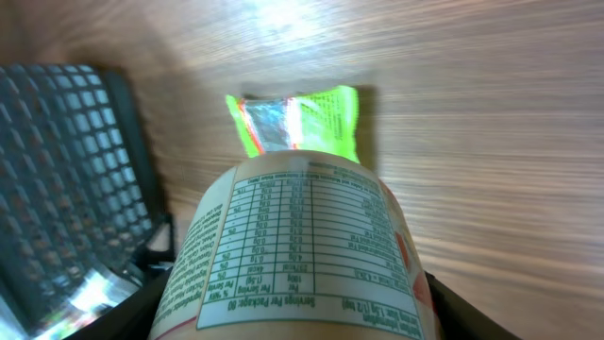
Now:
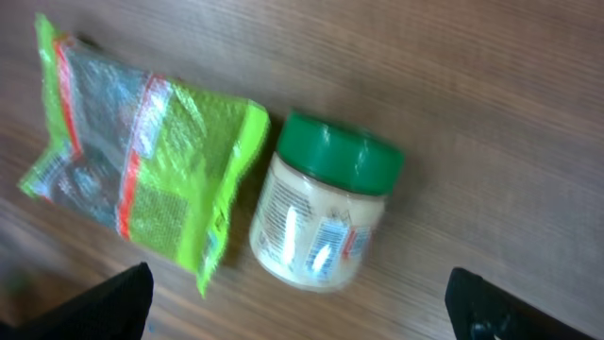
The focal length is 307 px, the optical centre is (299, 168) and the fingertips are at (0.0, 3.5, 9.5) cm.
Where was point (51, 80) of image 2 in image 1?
[240, 125]
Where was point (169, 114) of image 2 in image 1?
[302, 114]
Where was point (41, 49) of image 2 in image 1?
[232, 112]
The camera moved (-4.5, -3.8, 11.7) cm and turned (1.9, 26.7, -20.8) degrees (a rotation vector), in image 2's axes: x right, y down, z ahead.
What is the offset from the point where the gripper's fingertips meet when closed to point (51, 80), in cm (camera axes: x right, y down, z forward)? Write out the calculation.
Match in image 1: (240, 125)
Lens distortion: too large to triangulate
Depth by eye ≈ 22.4 cm
Right of the camera ≈ -18.3 cm
Down from the camera ≈ -6.5 cm
From the fingertips = (right, down, depth) − fingertips = (-18.3, -6.5, 22.4) − (0.0, 3.5, 9.5) = (-18.3, -10.0, 12.9) cm
Between the fingers? no
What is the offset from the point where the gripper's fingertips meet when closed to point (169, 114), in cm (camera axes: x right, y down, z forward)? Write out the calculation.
Match in image 1: (302, 114)
Lens distortion: small
With the camera's turn undone = (302, 114) rotated by (-1.9, -26.7, 20.8) degrees = (173, 97)
Parallax in y = 97 − 114 = -17 px
Pixels from centre = 97 − 168 = -71 px
Depth = (focal length × move down − pixels from centre × move ahead) / parallax = (307 × (-3.8) − (-71) × 11.7) / (-17) = (-1166.6 − (-830.7)) / (-17) = -335.9 / (-17) = 19.8 cm
Right of the camera = (x − centre x) × depth / focal length = (169 − 299) × 19.8 / 307 = -8.4 cm
Down from the camera = (y − centre y) × depth / focal length = (114 − 168) × 19.8 / 307 = -3.5 cm
From the fingertips = (right, down, depth) − fingertips = (-8.4, -3.5, 19.8) − (0.0, 3.5, 9.5) = (-8.4, -7.0, 10.3) cm
Between the fingers? no
